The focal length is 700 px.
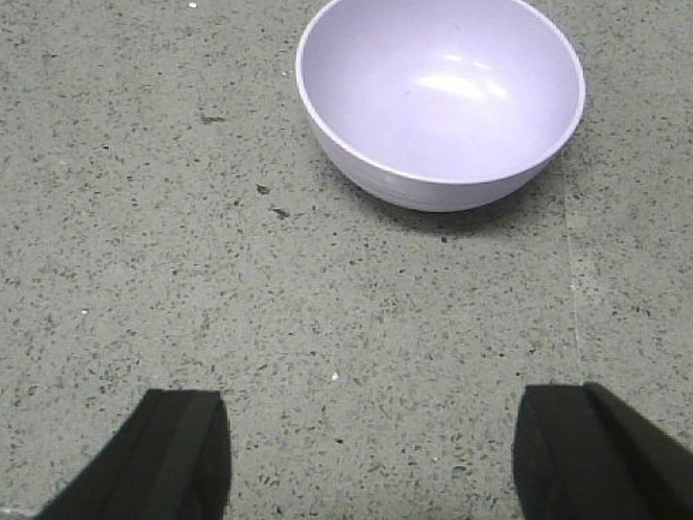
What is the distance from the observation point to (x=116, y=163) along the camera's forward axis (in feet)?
1.183

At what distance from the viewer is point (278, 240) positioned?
0.339 metres

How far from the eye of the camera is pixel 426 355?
0.310 meters

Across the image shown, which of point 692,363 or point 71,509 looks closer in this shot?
point 71,509

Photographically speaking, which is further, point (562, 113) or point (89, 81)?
point (89, 81)

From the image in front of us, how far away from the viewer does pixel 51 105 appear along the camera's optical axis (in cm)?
38.0

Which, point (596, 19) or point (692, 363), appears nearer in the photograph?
point (692, 363)

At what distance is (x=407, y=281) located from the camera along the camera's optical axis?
1.081 feet

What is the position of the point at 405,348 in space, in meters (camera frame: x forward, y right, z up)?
(0.311, 0.026, -0.039)

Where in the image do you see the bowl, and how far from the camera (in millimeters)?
(439, 82), 372 millimeters

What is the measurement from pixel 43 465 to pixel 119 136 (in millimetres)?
170

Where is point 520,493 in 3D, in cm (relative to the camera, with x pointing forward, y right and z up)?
(10.7, 2.7, -3.6)

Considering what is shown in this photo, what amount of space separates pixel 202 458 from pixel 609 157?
1.099 ft

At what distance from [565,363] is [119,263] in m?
0.209

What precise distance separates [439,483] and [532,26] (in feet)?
0.740

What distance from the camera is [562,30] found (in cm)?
43.0

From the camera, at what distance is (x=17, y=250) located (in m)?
0.331

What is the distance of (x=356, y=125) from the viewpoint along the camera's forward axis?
1.171 ft
